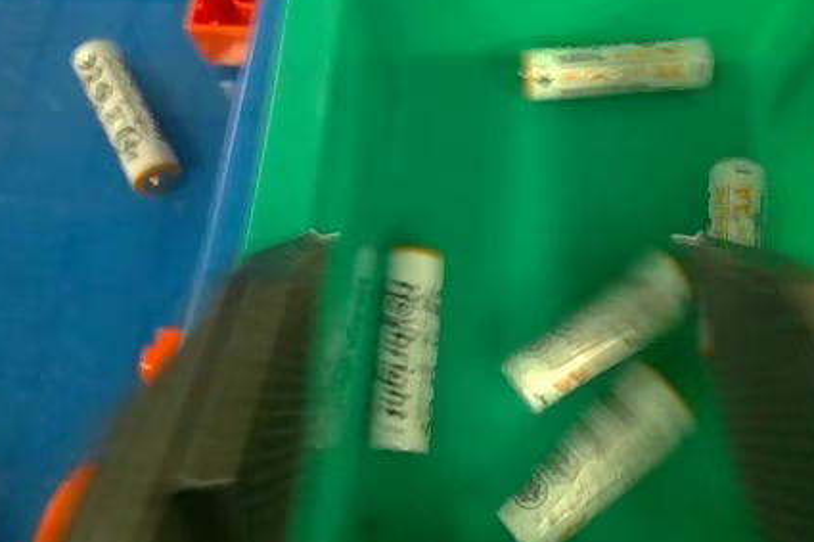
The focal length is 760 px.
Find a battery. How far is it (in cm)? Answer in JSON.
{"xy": [146, 156], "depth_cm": 21.3}
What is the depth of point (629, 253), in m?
0.20
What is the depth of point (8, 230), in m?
0.22
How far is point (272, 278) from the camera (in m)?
0.08
